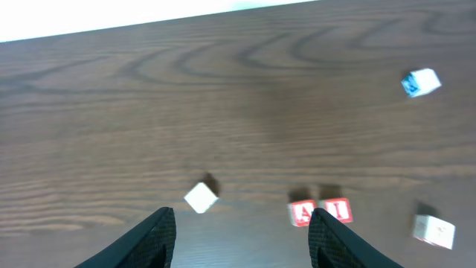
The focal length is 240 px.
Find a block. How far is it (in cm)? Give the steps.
Location: (420, 82)
Opposite edges: (415, 70), (426, 93)
Size in the image = √((426 - 415)² + (93 - 70)²) = 25 px
True size ≈ 4.0 cm
Distance from the camera = focal length · true size / size in the image = 240 · 4.0 / 25 = 38.4 cm
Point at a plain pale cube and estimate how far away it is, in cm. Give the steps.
Location: (201, 197)
Opposite edges: (192, 189), (209, 207)
Size in the image = √((209 - 192)² + (207 - 189)²) = 25 px
True size ≈ 3.3 cm
Distance from the camera = focal length · true size / size in the image = 240 · 3.3 / 25 = 31.7 cm
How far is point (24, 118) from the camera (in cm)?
40.6
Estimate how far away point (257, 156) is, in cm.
37.1
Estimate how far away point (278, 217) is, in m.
0.345
